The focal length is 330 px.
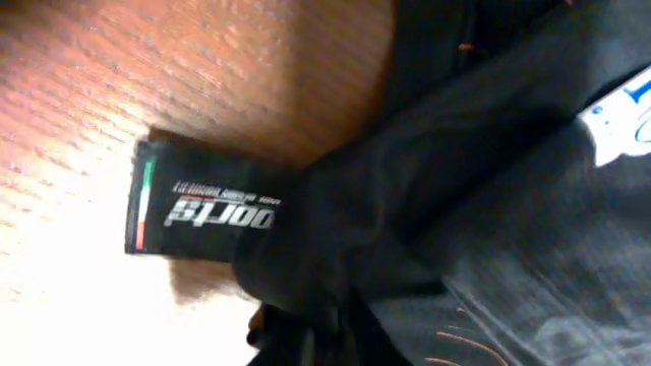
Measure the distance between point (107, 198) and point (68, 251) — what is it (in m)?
0.017

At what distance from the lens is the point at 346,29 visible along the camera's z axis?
0.267 feet

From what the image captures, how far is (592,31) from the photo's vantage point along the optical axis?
93 millimetres

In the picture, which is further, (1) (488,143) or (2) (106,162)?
(1) (488,143)

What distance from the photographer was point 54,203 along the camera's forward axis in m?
0.078

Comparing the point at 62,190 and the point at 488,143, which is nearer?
the point at 62,190

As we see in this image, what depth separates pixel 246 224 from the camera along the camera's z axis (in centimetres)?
8.9

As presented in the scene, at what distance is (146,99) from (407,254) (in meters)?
0.082

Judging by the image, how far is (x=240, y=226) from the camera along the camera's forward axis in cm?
8.9

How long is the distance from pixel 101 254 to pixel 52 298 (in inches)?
0.68

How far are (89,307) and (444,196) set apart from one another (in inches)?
4.06

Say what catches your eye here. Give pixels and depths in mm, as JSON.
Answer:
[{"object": "sleeve cuff", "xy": [193, 207], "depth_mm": 84}]

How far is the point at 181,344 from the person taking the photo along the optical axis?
0.094m

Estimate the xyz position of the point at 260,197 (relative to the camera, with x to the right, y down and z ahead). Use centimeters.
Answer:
(-1.8, 0.4, 8.8)

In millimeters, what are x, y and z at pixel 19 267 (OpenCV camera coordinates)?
(-75, 21, 80)

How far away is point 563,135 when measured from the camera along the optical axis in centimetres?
10.2

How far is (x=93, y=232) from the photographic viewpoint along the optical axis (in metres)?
0.081
